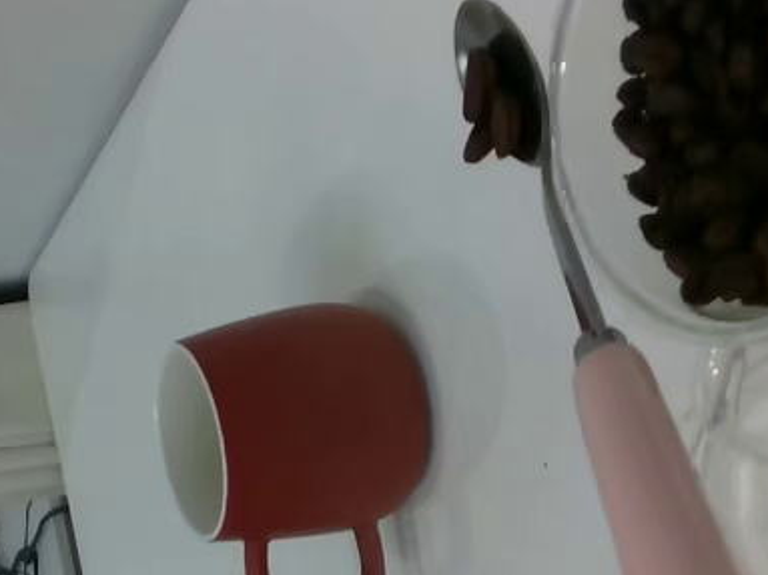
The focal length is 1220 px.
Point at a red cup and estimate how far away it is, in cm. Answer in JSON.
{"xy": [295, 423], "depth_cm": 44.0}
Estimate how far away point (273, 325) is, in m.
0.46
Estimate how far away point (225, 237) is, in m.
0.63
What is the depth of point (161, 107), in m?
0.69
